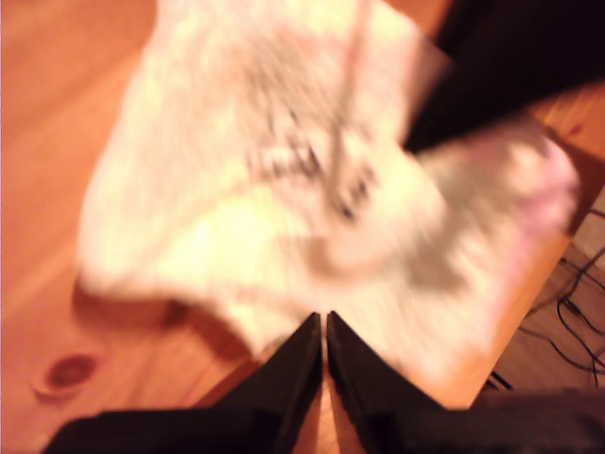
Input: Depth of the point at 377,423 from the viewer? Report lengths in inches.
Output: ~2.7in
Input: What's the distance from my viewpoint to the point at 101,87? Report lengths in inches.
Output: ~7.9in
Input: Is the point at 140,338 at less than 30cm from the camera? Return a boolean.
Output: true
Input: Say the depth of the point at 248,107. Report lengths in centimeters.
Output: ~21.6cm
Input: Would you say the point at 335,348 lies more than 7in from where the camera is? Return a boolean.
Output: false
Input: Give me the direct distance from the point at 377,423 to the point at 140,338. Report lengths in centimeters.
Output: ~13.6cm
